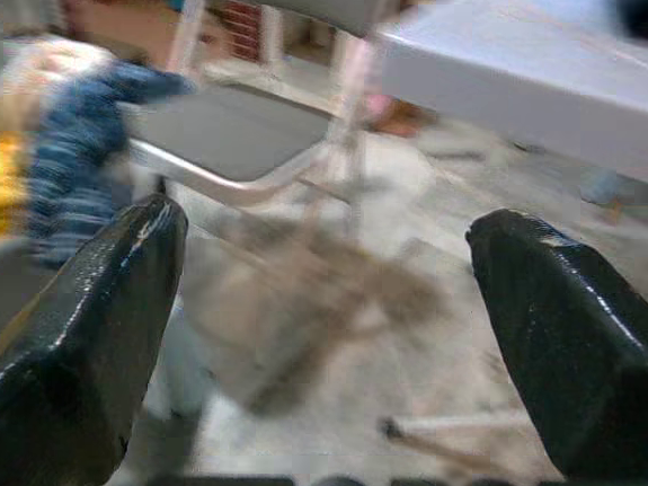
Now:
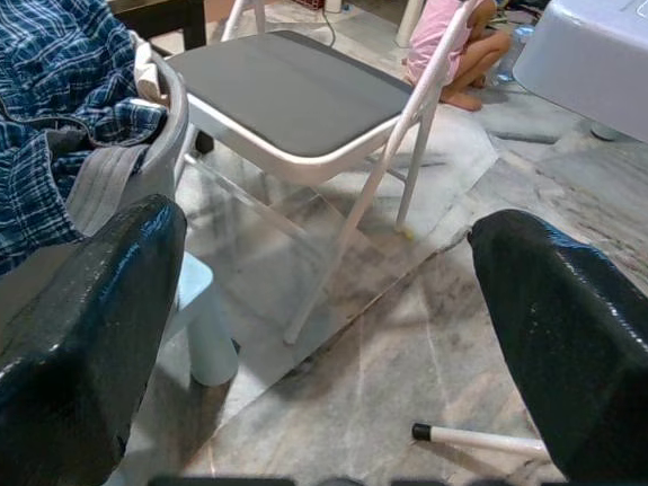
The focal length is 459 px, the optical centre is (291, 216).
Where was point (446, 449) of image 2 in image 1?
[417, 441]
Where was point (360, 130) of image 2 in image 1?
[297, 156]
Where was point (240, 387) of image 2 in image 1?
[216, 411]
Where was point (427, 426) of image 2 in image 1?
[397, 423]
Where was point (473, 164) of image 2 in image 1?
[414, 183]
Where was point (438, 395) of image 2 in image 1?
[405, 393]
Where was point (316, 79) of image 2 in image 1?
[255, 118]
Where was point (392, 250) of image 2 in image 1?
[348, 269]
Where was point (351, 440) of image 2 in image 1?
[325, 445]
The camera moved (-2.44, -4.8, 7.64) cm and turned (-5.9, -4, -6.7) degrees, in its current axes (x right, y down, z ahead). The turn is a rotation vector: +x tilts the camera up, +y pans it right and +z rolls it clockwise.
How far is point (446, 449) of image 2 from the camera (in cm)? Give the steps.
Same point in image 1: (417, 441)
Lens distortion: small
With the camera's turn undone = (417, 441) rotated by (5.9, 4, 6.7) degrees = (422, 403)
Shift in y = 403 - 449 = -46 px
Pixels from centre = 403 - 216 = 187 px
Depth = (focal length · move down - pixels from centre · move ahead) / shift = (459 · (-4.8) - 187 · 7.64) / (-46) = (-2203.2 - 1428.68) / (-46) = -3631.88 / (-46) = 79.0 cm
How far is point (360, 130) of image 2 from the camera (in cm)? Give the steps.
Same point in image 1: (297, 156)
Lens distortion: small
With the camera's turn undone = (297, 156) rotated by (5.9, 4, 6.7) degrees = (339, 110)
Shift in x = 339 - 360 = -21 px
Pixels from centre = 339 - 291 = 48 px
Depth = (focal length · move right - pixels from centre · move ahead) / shift = (459 · (-2.44) - 48 · 7.64) / (-21) = (-1119.96 - 366.72) / (-21) = -1486.68 / (-21) = 70.8 cm
